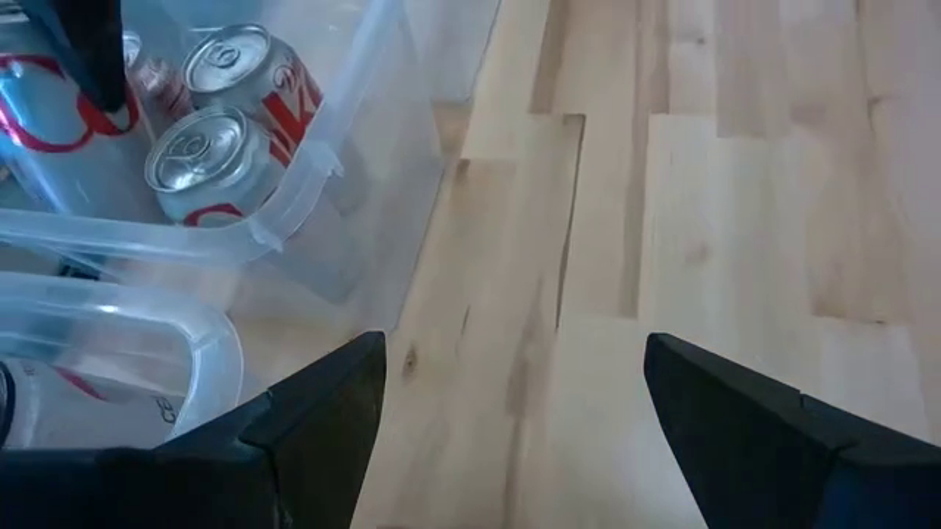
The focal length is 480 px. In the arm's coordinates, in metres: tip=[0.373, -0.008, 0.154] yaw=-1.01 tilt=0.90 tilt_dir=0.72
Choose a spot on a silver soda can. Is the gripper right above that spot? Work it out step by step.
Silver soda can: at (74, 147)
Spot straight below the gripper: (554, 462)
Error right in the image ≈ -0.218 m
Error up in the image ≈ 0.131 m
Image right, in the arm's axes = (cos(yaw), sin(yaw)) = (cos(-1.01), sin(-1.01)) = (0.532, -0.847)
Image up, in the arm's axes = (-sin(yaw), cos(yaw)) = (0.847, 0.532)
Move = error right × image right + error up × image up = -0.218 × (0.532, -0.847) + 0.131 × (0.847, 0.532) = (-0.005, 0.254) m
New position = tip + move = (0.373, -0.008) + (-0.005, 0.254) = (0.368, 0.246) m
Distance to move = √((-0.005)² + 0.254²) = 0.254 m
Lined up (within 0.02 m)? 0.254 ≥ 0.02, so no
